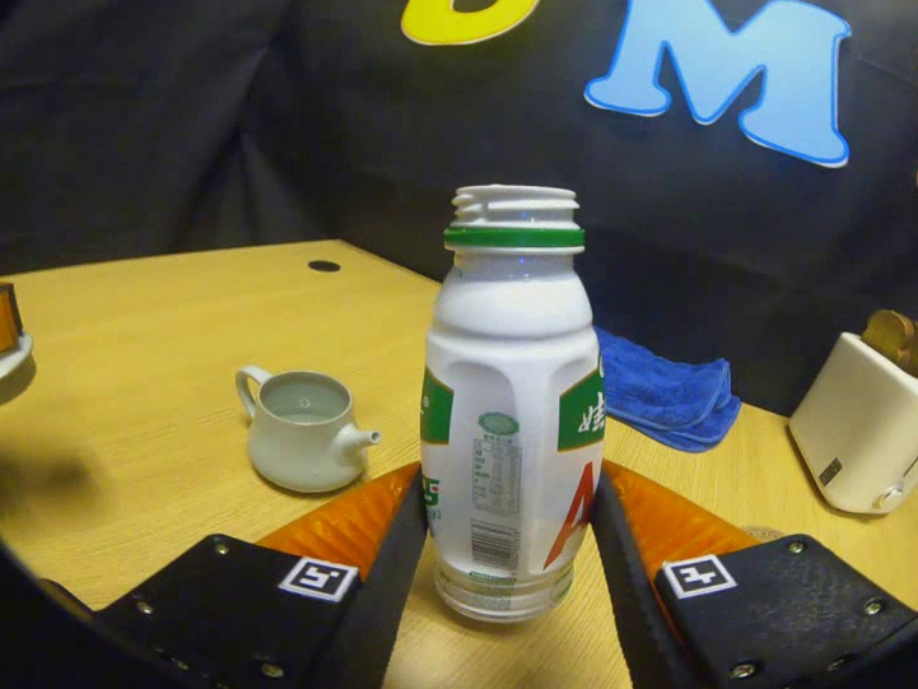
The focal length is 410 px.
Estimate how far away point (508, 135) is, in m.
0.543
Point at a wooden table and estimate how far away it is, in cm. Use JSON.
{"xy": [173, 335], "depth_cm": 32.0}
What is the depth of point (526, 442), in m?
0.091
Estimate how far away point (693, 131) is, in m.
0.429
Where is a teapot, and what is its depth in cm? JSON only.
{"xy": [303, 437], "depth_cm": 18.3}
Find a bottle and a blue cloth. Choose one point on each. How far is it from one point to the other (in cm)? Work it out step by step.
Bottle: at (512, 411), depth ≈ 9.0 cm
Blue cloth: at (663, 392), depth ≈ 40.2 cm
Gap in the image plane ≈ 19.1 cm
Depth gap = 40.2 − 9.0 = 31.2 cm
Total distance = √(gap in the image plane² + depth gap²) = √(19.1² + 31.2²) = 36.6 cm
